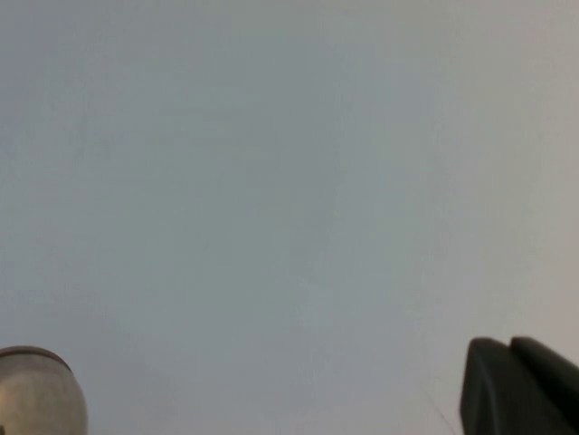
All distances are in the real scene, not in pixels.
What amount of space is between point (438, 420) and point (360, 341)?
0.363 ft

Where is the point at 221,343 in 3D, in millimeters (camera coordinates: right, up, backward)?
(-75, -129, -623)

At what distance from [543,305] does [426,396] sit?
14.8 centimetres

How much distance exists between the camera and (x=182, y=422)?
636mm

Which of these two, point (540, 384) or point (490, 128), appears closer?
point (540, 384)

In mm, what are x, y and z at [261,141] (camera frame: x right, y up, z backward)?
(-28, 96, -601)

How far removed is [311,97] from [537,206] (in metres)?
0.254

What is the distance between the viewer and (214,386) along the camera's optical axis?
62.8 centimetres

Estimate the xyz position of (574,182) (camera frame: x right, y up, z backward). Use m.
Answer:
(0.279, 0.046, -0.539)

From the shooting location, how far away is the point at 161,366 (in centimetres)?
64.0

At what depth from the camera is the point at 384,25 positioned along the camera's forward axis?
22.25 inches

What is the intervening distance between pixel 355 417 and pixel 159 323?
9.61 inches

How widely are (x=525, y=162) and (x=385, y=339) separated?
226mm

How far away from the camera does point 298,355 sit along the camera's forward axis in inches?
23.68

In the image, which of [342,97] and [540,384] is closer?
[540,384]

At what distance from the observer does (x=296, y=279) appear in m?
0.598

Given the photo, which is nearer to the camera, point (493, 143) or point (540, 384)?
point (540, 384)

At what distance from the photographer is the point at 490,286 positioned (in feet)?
1.818

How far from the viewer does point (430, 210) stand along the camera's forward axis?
567 mm

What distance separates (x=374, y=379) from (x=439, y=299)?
109 mm

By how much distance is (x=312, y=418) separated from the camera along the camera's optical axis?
0.602 meters
